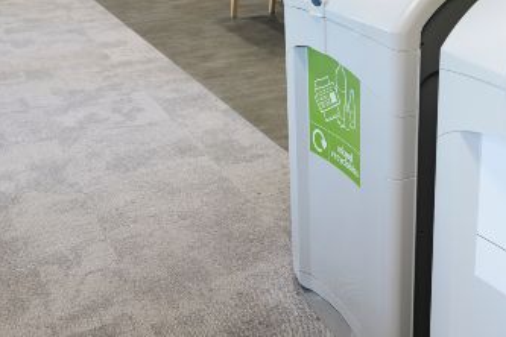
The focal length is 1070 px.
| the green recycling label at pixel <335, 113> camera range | 7.9 ft |
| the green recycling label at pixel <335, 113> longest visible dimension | 1.0 ft |
